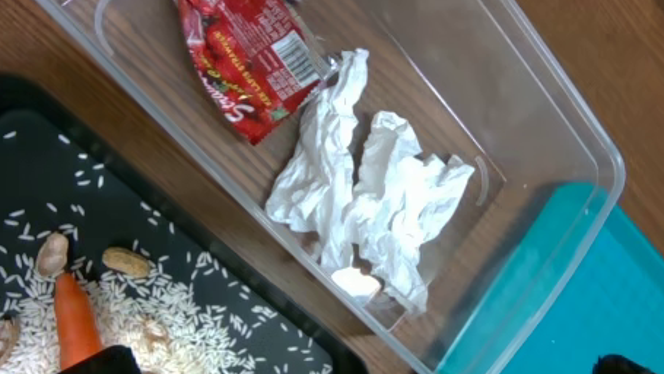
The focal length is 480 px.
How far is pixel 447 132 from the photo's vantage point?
0.358 m

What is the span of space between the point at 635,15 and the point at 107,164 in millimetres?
470

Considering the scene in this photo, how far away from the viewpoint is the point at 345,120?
0.311 metres

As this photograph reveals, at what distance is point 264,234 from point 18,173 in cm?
13.8

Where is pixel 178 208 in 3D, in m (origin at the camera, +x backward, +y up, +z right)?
(-0.292, -0.013, -0.091)

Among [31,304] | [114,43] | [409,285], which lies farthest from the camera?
[409,285]

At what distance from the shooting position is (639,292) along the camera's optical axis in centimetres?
41.2

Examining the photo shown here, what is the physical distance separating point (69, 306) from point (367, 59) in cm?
23.9

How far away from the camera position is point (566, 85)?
0.274 metres

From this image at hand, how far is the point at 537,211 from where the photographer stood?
14.66 inches

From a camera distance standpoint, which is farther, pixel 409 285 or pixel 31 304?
pixel 409 285

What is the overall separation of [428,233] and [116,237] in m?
0.199

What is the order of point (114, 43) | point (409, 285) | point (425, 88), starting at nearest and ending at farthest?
point (114, 43), point (409, 285), point (425, 88)

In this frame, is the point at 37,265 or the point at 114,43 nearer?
the point at 37,265

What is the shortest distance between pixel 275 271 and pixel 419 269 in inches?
4.19

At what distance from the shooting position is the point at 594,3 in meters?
0.418

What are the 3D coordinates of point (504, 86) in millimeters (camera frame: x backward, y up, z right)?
(-306, 66, 113)

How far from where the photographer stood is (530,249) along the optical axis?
36.8 centimetres

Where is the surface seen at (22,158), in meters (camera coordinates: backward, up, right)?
(-0.268, 0.015, -0.167)

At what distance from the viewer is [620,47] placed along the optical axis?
16.78 inches

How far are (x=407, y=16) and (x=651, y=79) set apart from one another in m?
0.281

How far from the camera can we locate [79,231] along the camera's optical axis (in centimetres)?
27.4
